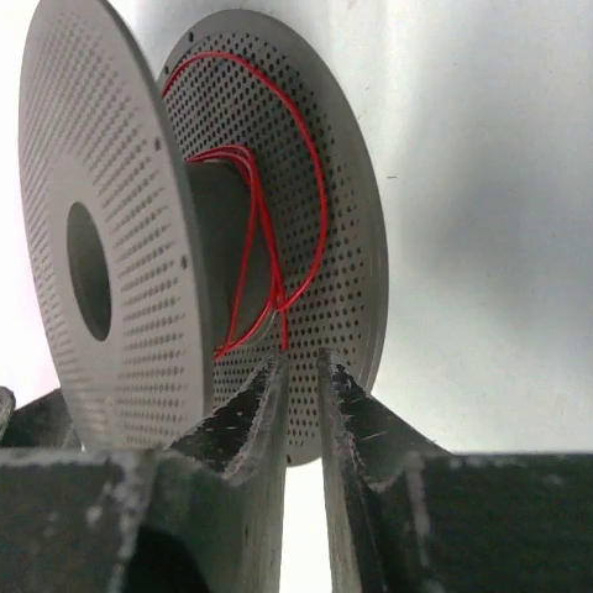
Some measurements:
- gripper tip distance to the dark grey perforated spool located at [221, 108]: 0.127 metres
